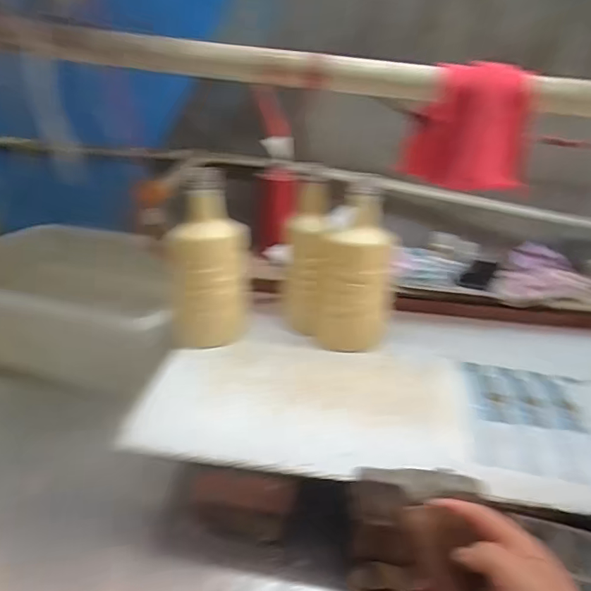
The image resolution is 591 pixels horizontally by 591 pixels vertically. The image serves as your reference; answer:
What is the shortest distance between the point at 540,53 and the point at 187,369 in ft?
2.567

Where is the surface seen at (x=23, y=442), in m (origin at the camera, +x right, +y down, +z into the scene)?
(-0.413, 0.223, 0.701)

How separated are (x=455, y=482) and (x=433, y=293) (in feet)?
1.589

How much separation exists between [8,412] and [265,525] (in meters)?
0.489

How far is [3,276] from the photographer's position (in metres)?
0.866

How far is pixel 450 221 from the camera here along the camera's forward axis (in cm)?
115.5

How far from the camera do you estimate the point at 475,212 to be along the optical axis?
3.540ft

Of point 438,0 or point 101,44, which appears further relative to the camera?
point 438,0

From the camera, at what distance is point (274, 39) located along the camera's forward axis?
0.910m

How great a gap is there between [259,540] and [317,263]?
36.1cm

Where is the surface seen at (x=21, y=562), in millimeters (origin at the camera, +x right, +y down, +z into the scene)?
(-318, 309, 534)

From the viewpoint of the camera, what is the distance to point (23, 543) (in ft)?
1.812

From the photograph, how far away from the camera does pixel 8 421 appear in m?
0.735

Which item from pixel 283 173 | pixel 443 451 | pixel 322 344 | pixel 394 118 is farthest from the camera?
pixel 283 173

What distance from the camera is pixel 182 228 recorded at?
65.6 centimetres

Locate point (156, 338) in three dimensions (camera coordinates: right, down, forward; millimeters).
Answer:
(-205, 64, 679)

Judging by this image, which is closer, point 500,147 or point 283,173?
point 500,147

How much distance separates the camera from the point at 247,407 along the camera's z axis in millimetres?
654

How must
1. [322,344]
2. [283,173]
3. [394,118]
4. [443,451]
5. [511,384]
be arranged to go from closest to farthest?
[443,451]
[511,384]
[322,344]
[394,118]
[283,173]

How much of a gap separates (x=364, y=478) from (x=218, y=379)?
10.97 inches

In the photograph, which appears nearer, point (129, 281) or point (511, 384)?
point (511, 384)

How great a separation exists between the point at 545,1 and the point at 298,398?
29.10 inches

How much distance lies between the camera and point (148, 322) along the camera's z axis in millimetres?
679
